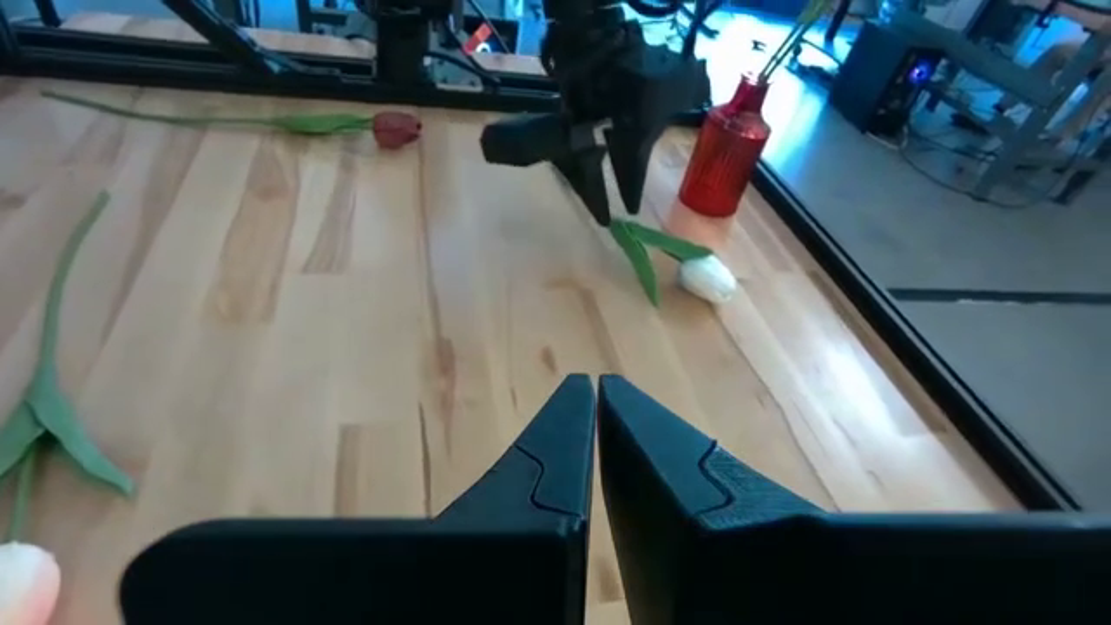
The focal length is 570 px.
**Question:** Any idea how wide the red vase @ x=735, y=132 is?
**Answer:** 5.5 cm

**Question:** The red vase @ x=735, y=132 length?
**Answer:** 12.1 cm

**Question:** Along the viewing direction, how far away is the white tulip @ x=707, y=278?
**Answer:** 42.8 cm

